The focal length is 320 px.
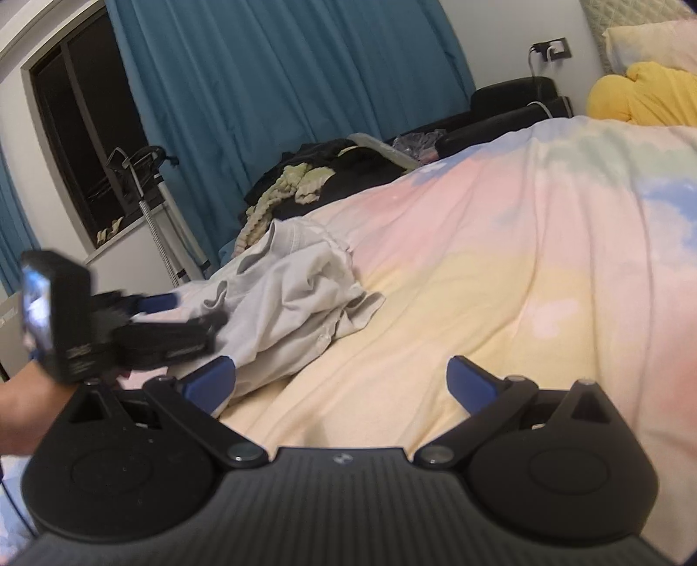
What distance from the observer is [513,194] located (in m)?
0.34

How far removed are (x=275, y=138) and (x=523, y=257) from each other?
56.84 inches

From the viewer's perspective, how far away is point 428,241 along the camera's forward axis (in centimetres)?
34.7

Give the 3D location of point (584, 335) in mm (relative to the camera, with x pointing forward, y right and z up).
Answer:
(169, 162, -36)

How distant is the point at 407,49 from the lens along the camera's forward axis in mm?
1353

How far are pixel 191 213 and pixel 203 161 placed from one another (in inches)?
10.47

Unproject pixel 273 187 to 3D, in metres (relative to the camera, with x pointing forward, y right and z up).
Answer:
(1.394, -0.302, 0.420)

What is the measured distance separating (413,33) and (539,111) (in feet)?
2.97

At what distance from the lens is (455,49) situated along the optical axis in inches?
54.13

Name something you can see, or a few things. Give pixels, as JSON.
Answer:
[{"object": "yellow cushion", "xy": [645, 96]}]

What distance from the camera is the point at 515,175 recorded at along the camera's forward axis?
0.38 metres

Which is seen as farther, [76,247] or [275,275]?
[76,247]

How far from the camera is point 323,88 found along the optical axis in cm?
136.0

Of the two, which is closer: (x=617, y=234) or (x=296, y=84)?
(x=617, y=234)

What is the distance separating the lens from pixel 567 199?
0.963 feet

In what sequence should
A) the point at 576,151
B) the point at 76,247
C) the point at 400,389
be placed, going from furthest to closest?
the point at 76,247 → the point at 576,151 → the point at 400,389

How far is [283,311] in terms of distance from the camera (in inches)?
9.69

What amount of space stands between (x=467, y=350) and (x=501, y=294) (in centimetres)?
6.1
